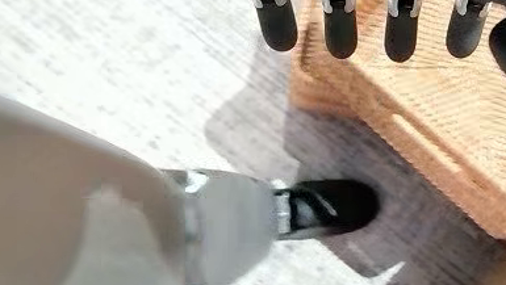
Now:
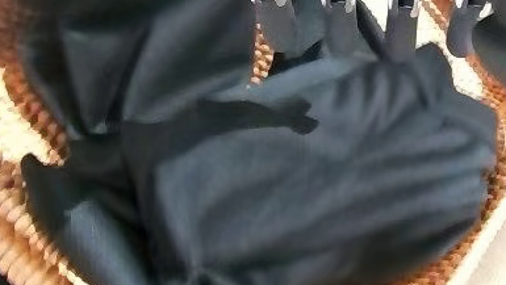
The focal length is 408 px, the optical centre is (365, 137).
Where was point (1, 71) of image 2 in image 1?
hidden
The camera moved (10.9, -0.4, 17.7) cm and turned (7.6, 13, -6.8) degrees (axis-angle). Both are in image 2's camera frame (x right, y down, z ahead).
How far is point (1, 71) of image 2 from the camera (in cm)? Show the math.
In image 1: hidden, so can't triangulate
Estimated depth ≈ 24.7 cm
